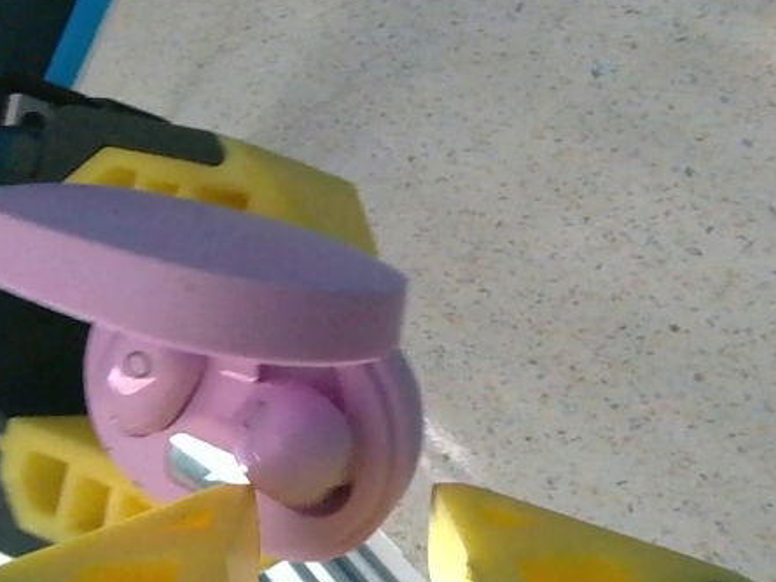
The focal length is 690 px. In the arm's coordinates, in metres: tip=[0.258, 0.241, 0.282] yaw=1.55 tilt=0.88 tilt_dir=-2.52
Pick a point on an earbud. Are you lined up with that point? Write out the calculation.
Earbud: pixel (292, 450)
Where the gripper would land if it went straight down: (357, 514)
Gap right in the picture ≈ -0.005 m
Gap up in the picture ≈ 0.009 m
Picture right, in the arm's axes = (cos(yaw), sin(yaw)) = (cos(1.55), sin(1.55)) = (0.021, 1.000)
Picture up, in the arm's axes = (-sin(yaw), cos(yaw)) = (-1.000, 0.021)
Move = gap right · picture right + gap up · picture up = -0.005 · (0.021, 1.000) + 0.009 · (-1.000, 0.021) = (-0.009, -0.005) m
New position = tip + move = (0.258, 0.241) + (-0.009, -0.005) = (0.249, 0.236) m
Length of the move = √((-0.009)² + (-0.005)²) = 0.010 m
Lined up (within 0.02 m)? 0.010 < 0.02, so yes
